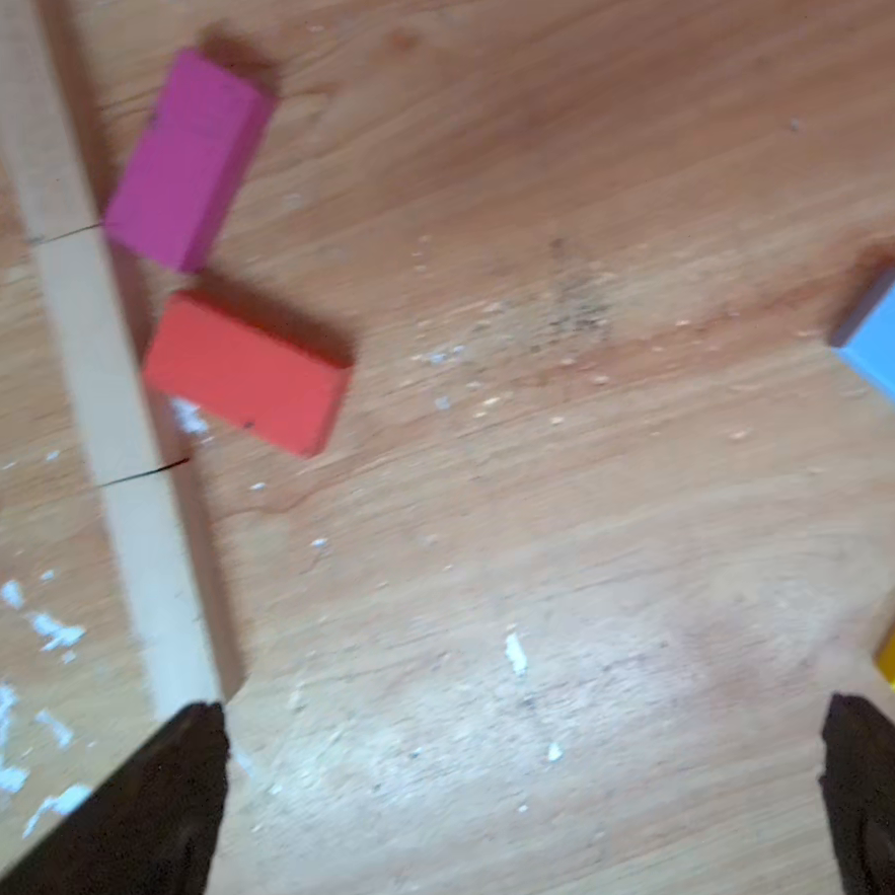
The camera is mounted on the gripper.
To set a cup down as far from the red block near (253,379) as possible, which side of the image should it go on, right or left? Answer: Right.
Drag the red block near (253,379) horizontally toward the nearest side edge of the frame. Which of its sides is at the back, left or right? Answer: Right.
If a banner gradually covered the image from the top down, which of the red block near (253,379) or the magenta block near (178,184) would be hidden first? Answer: The magenta block.
